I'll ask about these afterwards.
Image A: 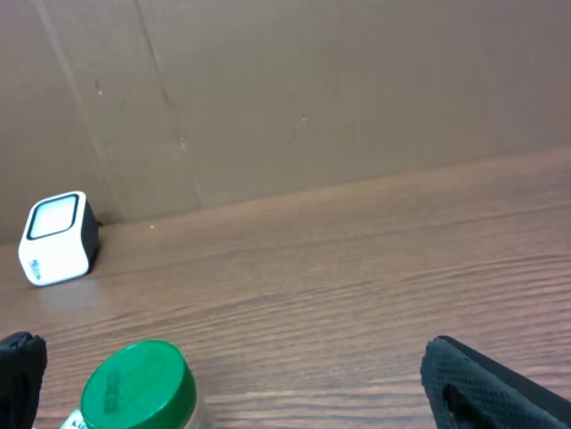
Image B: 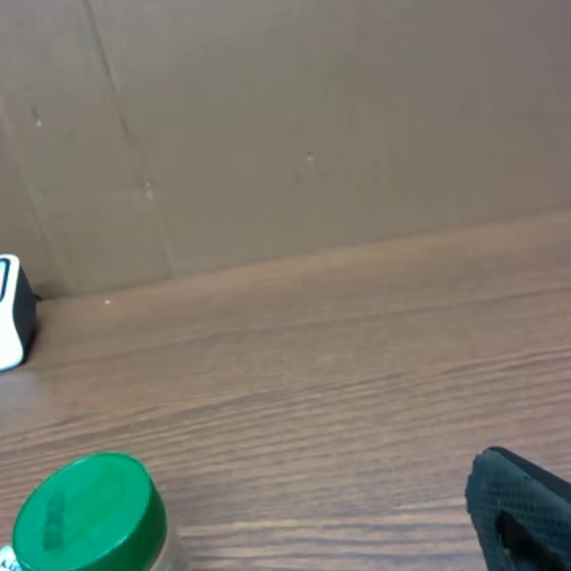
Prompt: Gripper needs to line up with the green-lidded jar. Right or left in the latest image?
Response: left

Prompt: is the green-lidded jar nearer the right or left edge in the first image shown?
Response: left

